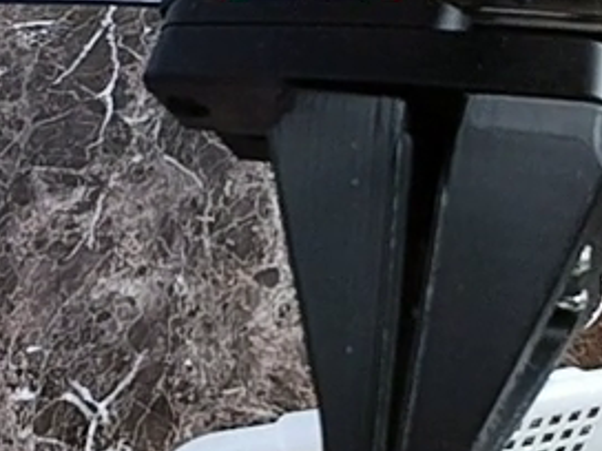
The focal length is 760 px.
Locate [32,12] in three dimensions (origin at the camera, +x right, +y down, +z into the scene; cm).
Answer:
(-25.0, -19.7, 65.7)

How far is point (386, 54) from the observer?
0.328 ft

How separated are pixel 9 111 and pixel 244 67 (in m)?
0.52

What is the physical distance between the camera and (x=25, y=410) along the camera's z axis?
411 millimetres

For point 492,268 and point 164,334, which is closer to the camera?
point 492,268

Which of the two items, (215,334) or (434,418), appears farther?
(215,334)

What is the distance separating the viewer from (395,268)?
9.7 cm

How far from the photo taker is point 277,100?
108 mm

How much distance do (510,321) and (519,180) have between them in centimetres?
1.7

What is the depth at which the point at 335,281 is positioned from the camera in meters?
0.10

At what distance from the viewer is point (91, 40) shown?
0.63 meters

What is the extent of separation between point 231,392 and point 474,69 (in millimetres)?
359

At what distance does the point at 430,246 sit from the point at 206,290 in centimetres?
38.5

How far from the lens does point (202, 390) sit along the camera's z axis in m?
0.43

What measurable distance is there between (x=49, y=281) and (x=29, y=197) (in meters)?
0.08

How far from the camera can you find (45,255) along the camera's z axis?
1.582 ft

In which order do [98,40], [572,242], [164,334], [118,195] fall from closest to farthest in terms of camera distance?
[572,242] → [164,334] → [118,195] → [98,40]

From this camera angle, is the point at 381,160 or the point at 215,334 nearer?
the point at 381,160

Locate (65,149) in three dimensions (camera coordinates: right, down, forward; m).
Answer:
(-0.175, -0.057, 0.546)

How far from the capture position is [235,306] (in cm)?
46.7

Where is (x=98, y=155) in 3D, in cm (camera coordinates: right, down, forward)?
(-14.8, -5.1, 54.2)

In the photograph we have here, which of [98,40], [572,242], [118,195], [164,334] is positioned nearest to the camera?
[572,242]
